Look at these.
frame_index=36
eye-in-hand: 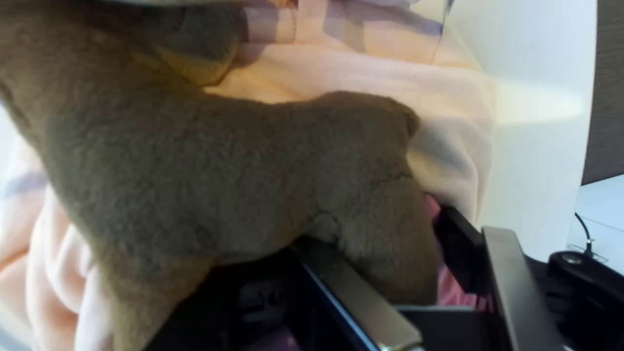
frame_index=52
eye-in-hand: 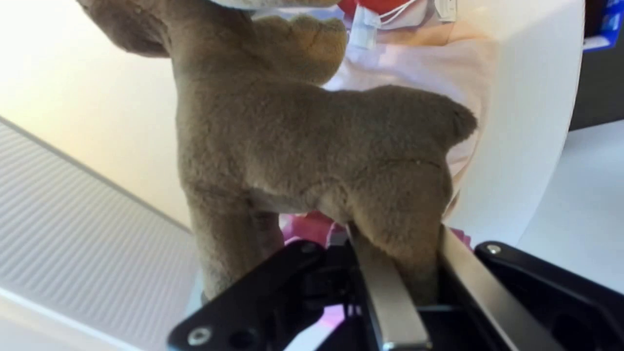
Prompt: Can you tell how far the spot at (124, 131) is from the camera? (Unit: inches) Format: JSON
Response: {"estimate_in": 13.9}

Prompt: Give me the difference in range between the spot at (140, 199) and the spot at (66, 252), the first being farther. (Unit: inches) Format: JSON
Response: {"estimate_in": 4.1}

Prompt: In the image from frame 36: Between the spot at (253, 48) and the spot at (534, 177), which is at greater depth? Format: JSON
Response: {"estimate": "spot at (534, 177)"}

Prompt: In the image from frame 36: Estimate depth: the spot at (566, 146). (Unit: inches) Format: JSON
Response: {"estimate_in": 8.8}

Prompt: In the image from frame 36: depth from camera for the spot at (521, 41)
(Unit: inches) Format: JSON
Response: {"estimate_in": 7.7}

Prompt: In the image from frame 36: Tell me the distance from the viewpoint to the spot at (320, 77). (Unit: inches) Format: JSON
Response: {"estimate_in": 5.7}

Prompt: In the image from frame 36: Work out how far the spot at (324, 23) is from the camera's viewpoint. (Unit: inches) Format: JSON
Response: {"estimate_in": 6.0}

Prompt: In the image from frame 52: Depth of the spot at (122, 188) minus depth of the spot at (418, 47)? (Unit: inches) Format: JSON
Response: {"estimate_in": 3.3}

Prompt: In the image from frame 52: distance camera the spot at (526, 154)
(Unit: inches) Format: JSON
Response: {"estimate_in": 14.5}

